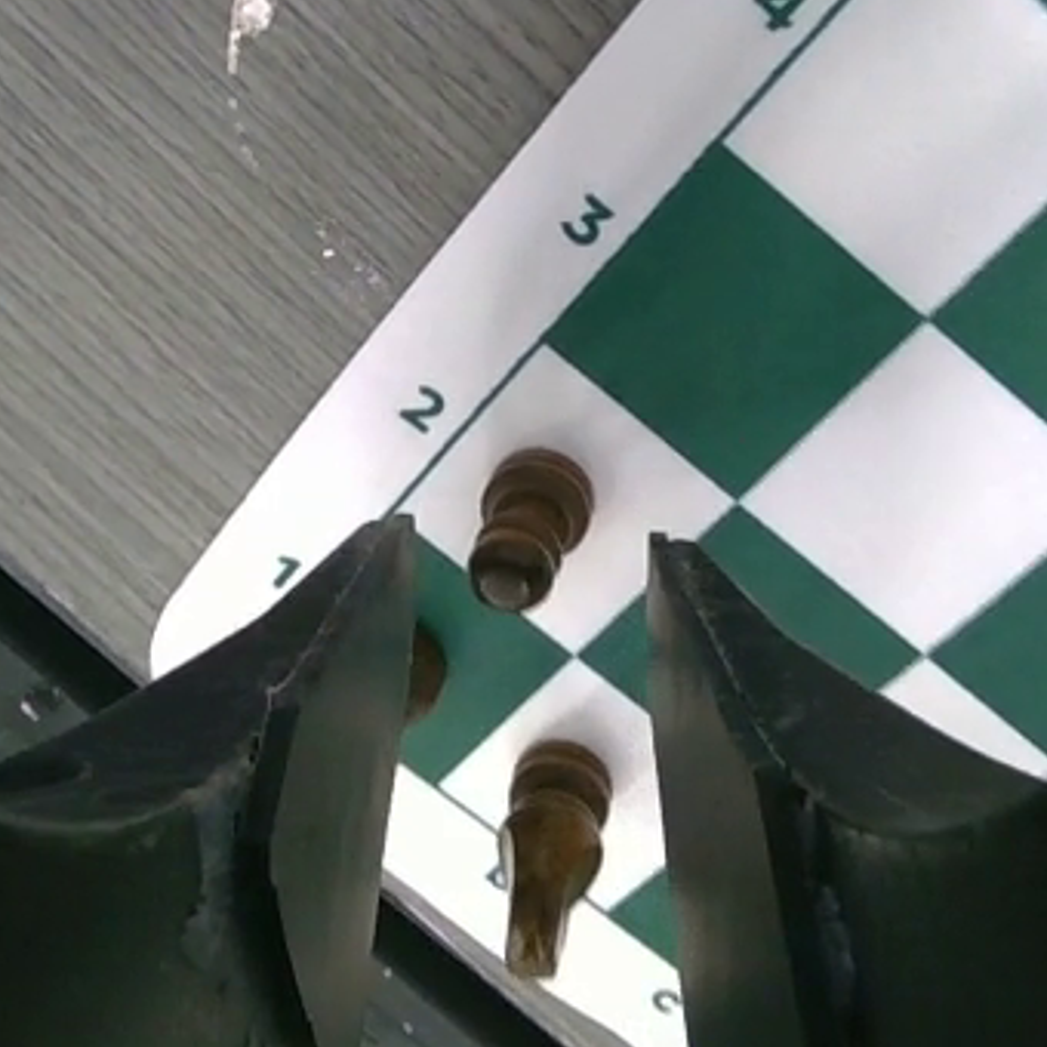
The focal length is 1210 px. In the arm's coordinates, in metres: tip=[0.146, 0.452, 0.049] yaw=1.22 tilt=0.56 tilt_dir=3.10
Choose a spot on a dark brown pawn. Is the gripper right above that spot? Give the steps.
Dark brown pawn: at (537, 497)
Where the gripper would land: (539, 530)
Error right in the picture ≈ -0.002 m
Error up in the picture ≈ 0.000 m
Picture right, in the arm's axes = (cos(yaw), sin(yaw)) = (cos(1.22), sin(1.22)) = (0.344, 0.939)
Picture up, in the arm's axes = (-sin(yaw), cos(yaw)) = (-0.939, 0.344)
Move = error right * picture right + error up * picture up = -0.002 * (0.344, 0.939) + 0.000 * (-0.939, 0.344) = (-0.001, -0.002) m
Target = tip + move = (0.146, 0.452) + (-0.001, -0.002) = (0.145, 0.450) m
Length of the move = sqrt((-0.001)^2 + (-0.002)^2) = 0.002 m
Lined up (within 0.02 m)? 0.002 < 0.02, so yes
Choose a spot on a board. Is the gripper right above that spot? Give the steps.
Board: at (1011, 257)
Where the gripper would land: (539, 530)
Error right in the picture ≈ 0.058 m
Error up in the picture ≈ 0.035 m
Picture right, in the arm's axes = (cos(yaw), sin(yaw)) = (cos(1.22), sin(1.22)) = (0.344, 0.939)
Picture up, in the arm's axes = (-sin(yaw), cos(yaw)) = (-0.939, 0.344)
Move = error right * picture right + error up * picture up = 0.058 * (0.344, 0.939) + 0.035 * (-0.939, 0.344) = (-0.013, 0.067) m
Target = tip + move = (0.146, 0.452) + (-0.013, 0.067) = (0.133, 0.519) m
Length of the move = sqrt((-0.013)^2 + 0.067^2) = 0.068 m
Lined up (within 0.02 m)? 0.068 >= 0.02, so no
